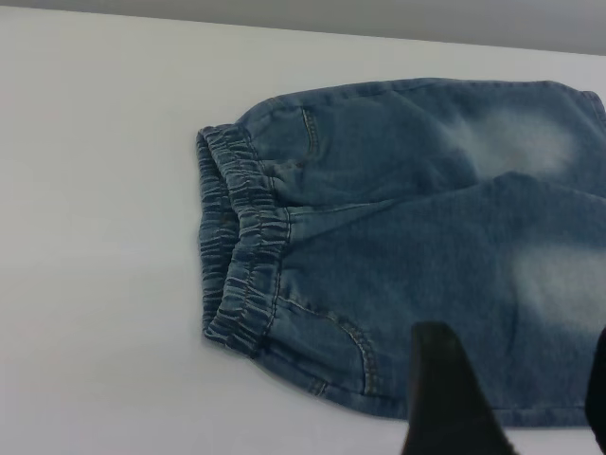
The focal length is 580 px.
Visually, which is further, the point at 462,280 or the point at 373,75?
the point at 373,75

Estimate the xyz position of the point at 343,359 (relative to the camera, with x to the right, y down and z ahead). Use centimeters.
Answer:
(2.5, 9.4, 43.6)

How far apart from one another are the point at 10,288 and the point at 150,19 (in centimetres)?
36.7

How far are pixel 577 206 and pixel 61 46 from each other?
54.5 cm

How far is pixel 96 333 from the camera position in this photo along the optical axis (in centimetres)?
43.5

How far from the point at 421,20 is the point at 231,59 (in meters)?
0.289

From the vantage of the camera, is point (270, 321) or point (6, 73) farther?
point (6, 73)

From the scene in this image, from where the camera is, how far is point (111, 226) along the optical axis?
0.490m

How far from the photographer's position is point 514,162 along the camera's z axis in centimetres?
60.2

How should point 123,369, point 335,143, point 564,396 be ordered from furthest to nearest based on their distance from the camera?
point 335,143, point 123,369, point 564,396

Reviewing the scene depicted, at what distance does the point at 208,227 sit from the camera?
49.1cm

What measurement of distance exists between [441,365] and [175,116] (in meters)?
0.519

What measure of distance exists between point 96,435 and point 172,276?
0.431 ft

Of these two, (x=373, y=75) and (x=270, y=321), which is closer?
(x=270, y=321)

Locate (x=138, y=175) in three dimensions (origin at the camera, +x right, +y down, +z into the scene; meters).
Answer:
(-0.154, -0.053, 0.526)

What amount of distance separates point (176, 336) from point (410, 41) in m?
0.493

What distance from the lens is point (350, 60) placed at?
0.698m

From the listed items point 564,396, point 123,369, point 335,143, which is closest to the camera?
point 564,396

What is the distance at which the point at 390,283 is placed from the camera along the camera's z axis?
19.27 inches

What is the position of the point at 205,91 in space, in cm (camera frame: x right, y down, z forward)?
(-10.9, -15.0, 61.1)

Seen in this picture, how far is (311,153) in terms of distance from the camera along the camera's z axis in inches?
21.87

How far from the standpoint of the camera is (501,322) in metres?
0.485

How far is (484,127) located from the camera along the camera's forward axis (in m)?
0.627
